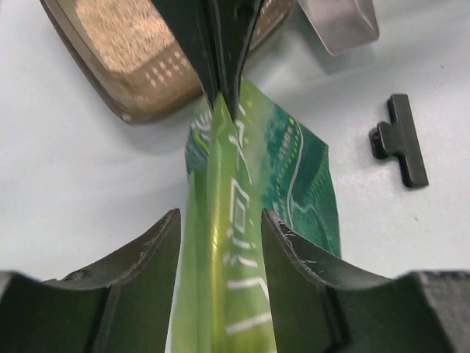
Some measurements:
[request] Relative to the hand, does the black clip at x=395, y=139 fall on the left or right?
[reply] Right
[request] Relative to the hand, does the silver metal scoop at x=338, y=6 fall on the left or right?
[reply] Right
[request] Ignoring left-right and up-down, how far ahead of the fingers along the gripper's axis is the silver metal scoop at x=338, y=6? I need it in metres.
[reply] 0.307 m
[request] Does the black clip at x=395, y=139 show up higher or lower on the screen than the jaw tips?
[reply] Higher
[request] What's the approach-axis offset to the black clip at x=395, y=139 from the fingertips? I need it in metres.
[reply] 0.137 m
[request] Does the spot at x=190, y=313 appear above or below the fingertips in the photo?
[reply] Below
